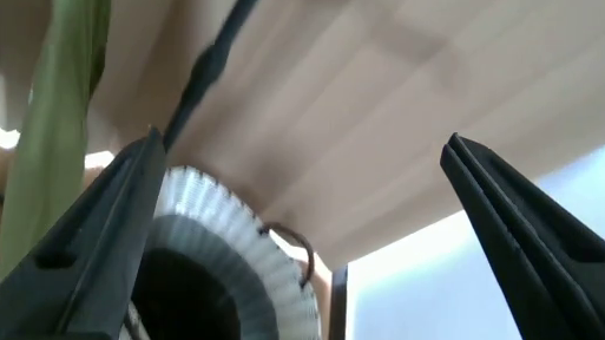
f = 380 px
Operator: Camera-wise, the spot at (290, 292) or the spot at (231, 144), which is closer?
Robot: the spot at (290, 292)
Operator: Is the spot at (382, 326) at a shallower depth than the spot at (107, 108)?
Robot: no
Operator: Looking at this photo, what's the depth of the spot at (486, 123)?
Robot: roughly 83.5 cm
